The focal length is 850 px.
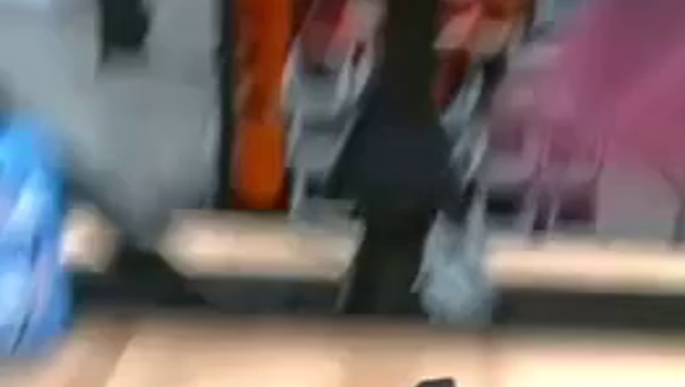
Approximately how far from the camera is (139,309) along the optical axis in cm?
58.4

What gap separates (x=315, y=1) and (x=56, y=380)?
6.021 feet

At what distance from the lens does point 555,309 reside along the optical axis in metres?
0.588

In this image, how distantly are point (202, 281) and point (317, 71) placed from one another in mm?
1658

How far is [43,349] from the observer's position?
1.787 feet

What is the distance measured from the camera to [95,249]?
631mm

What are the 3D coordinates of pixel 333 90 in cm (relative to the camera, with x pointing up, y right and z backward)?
(24.9, -1.2, -215.3)

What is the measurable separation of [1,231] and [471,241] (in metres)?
0.296

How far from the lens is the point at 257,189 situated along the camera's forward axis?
2442 mm

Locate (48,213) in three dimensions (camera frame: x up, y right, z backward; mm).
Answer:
(-13, -164, -521)

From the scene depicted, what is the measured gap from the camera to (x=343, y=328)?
58.3 centimetres

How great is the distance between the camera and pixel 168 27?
2.794m

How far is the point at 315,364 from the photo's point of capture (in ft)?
1.760

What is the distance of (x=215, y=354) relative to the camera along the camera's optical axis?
544mm

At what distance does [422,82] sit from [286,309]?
0.177 metres

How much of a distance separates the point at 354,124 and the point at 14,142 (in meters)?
0.194

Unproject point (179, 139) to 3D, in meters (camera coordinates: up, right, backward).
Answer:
(0.165, -0.510, -2.913)
